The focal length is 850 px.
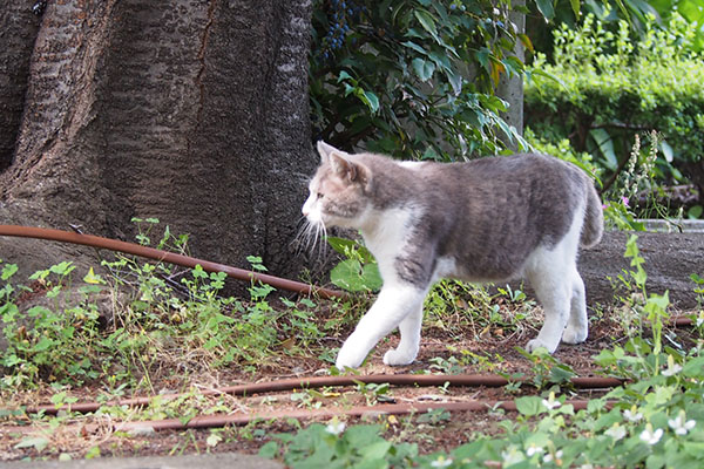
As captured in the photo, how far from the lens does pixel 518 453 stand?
2061mm

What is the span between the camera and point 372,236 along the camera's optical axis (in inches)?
130

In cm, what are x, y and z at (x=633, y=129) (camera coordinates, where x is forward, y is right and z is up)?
(938, 311, 116)

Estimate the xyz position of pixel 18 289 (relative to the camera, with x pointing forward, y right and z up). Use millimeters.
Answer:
(3445, -1357, -222)

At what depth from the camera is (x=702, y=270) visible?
449 centimetres

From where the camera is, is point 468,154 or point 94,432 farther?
point 468,154

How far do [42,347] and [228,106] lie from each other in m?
1.43

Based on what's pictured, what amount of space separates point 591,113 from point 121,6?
655 centimetres

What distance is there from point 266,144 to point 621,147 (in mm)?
6651

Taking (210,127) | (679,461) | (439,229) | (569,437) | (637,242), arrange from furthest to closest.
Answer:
1. (637,242)
2. (210,127)
3. (439,229)
4. (569,437)
5. (679,461)

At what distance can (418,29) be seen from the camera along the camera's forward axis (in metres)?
4.56

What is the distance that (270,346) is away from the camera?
3590mm

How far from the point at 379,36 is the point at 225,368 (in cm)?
217

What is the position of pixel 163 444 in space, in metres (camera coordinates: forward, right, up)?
(2.53, -0.56, -0.63)

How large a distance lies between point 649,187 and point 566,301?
8.91 ft

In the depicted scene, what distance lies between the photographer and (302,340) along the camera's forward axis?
3.73 metres

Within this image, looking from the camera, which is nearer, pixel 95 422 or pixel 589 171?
pixel 95 422

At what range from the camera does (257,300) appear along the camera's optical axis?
160 inches

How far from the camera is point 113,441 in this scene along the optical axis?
2.57m

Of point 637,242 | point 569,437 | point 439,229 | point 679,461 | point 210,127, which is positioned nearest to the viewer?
point 679,461

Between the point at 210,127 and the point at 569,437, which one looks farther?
the point at 210,127

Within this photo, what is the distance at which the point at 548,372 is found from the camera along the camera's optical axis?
9.95 feet

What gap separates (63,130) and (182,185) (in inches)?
22.9
